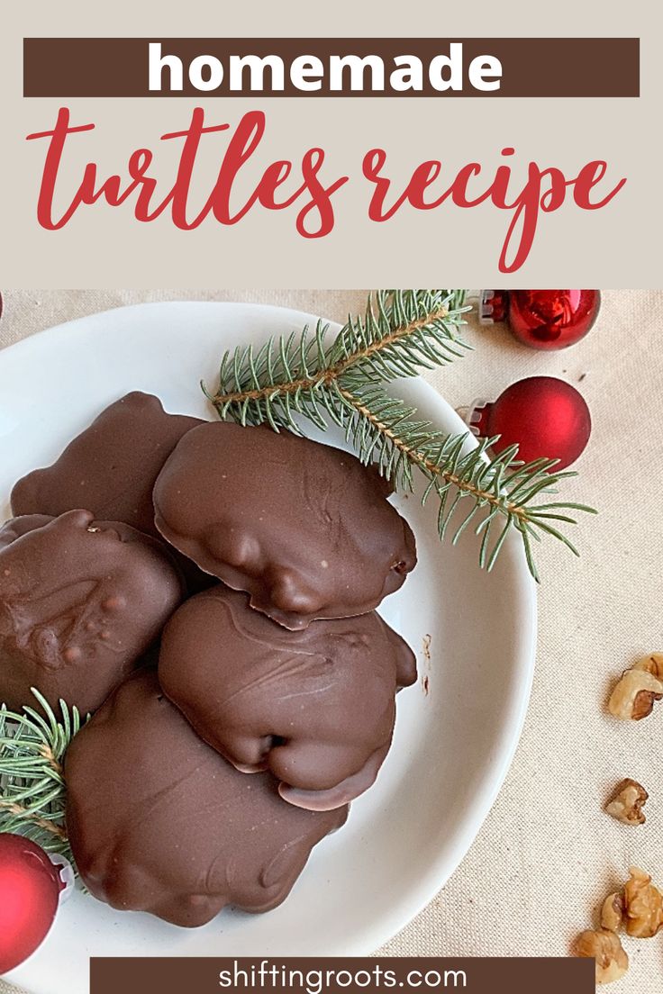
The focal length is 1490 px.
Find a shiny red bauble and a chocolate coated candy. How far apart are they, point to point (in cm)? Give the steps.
Shiny red bauble: pixel (537, 420), depth ≈ 44.4 cm
Chocolate coated candy: pixel (178, 815), depth ≈ 36.8 cm
Difference across the image ≈ 14.2 cm
Depth difference = 44.4 − 36.8 = 7.6 cm
Distance = √(difference across the image² + depth difference²) = √(14.2² + 7.6²) = 16.1 cm
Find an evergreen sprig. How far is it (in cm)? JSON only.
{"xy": [396, 421], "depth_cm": 38.3}
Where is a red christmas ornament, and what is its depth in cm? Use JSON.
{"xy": [541, 314], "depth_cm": 46.3}
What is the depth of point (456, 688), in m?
0.42
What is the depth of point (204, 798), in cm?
37.0
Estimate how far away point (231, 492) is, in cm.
37.2
